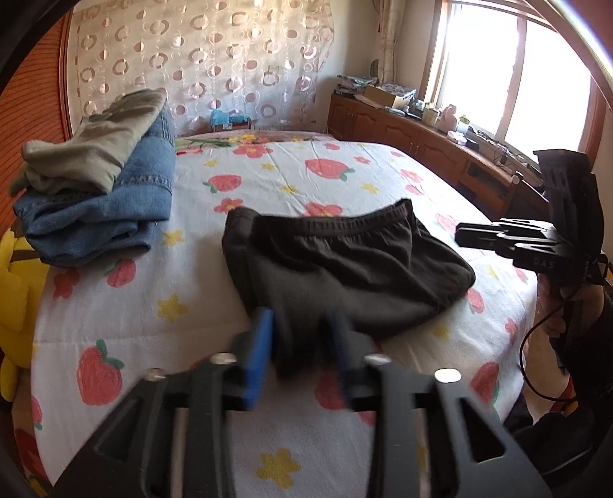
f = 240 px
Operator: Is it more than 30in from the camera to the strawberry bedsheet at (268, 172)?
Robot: no
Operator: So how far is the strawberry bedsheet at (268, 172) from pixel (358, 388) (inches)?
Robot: approximately 12.3in
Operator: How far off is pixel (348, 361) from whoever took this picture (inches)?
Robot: approximately 3.0in
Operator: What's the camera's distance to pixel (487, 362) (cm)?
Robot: approximately 15.1cm
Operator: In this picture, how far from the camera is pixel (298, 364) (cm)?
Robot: approximately 14.4cm
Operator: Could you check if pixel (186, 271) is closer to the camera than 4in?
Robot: no
